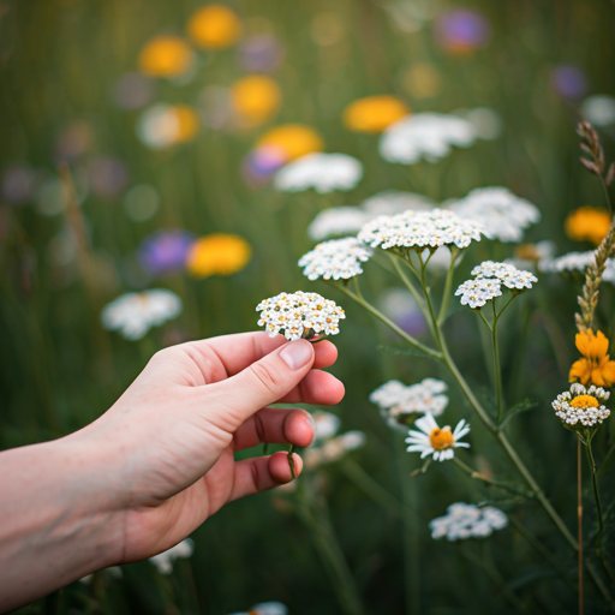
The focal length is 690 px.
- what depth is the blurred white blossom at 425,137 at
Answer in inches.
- About 23.8 inches.
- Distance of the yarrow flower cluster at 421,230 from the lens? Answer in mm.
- About 368 millimeters.
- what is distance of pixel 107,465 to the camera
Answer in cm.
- About 34.7 centimeters.
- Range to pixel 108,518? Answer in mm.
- About 360 millimeters.
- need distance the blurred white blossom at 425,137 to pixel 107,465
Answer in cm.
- About 40.2 centimeters.
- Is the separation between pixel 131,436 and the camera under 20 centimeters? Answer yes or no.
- No.
